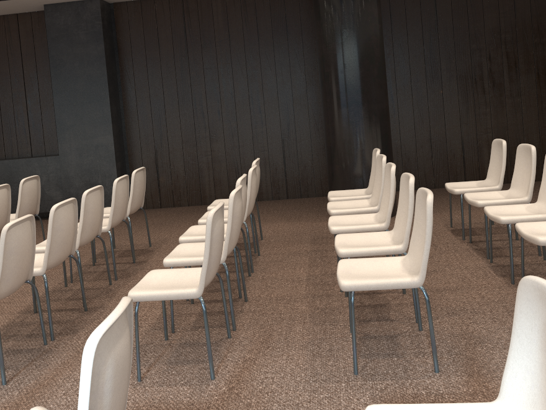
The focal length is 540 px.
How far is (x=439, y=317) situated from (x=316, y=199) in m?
4.44

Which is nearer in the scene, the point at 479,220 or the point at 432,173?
the point at 479,220

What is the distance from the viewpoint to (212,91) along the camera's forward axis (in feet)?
26.0

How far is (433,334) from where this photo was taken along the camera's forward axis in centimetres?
295

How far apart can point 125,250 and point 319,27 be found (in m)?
3.34

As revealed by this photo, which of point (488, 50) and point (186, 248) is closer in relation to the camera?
point (186, 248)

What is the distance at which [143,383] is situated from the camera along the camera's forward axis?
10.2ft

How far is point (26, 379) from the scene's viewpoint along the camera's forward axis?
3.27 meters

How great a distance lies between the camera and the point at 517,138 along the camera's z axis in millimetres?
7753

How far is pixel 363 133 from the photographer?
6151 millimetres

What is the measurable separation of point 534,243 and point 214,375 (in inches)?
83.2

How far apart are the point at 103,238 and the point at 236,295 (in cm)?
290

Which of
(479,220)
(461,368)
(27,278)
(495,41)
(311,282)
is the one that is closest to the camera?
(461,368)

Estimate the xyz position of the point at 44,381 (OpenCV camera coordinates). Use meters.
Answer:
(-1.30, 0.98, 3.23)

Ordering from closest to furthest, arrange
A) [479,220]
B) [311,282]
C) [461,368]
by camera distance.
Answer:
[461,368]
[311,282]
[479,220]

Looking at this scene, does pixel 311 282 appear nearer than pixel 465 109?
Yes

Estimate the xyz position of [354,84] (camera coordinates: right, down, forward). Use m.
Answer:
(0.93, -1.35, 6.05)

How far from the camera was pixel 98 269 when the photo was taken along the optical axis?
17.5 ft

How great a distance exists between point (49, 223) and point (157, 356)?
1153mm

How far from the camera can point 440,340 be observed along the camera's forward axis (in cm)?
333

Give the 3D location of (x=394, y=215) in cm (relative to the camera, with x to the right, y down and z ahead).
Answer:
(143, 11, 650)

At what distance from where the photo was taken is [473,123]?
305 inches

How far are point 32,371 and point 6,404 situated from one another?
34 centimetres
